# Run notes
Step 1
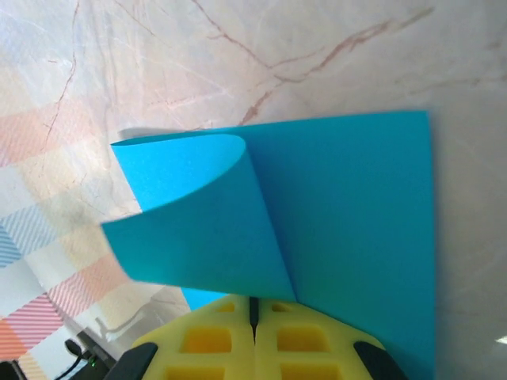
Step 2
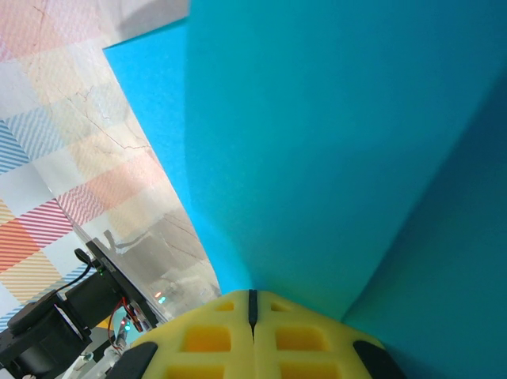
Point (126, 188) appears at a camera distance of 14.7 cm.
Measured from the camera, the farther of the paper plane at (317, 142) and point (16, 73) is point (16, 73).
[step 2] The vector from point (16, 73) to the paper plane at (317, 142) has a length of 23.5 cm.
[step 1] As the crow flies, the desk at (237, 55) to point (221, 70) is 0.6 cm.
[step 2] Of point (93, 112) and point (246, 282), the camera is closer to point (246, 282).
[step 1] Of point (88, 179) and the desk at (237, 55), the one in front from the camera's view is the desk at (237, 55).
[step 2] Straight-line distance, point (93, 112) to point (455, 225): 12.6 cm.
